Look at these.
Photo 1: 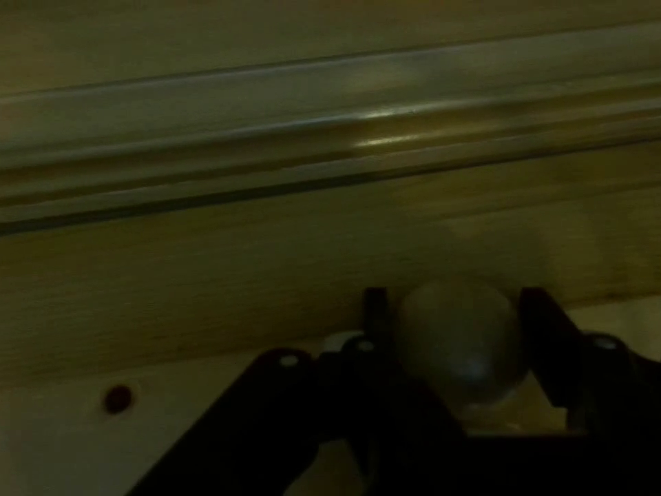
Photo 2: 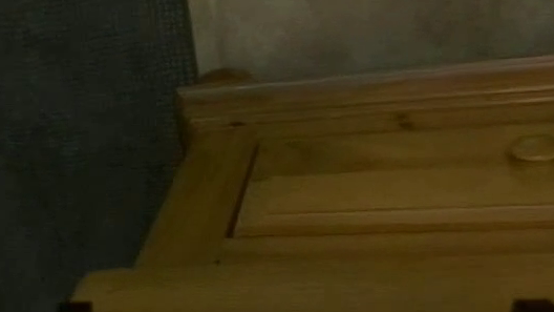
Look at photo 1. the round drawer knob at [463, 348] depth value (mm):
148
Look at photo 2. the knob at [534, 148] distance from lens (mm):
736
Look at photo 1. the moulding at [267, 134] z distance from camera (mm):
195
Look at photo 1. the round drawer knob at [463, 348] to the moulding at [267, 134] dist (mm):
108
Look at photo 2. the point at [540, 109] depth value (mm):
810
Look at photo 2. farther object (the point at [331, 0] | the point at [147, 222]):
point at [147, 222]
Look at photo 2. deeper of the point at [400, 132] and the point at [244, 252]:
point at [400, 132]
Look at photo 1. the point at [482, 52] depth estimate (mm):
217
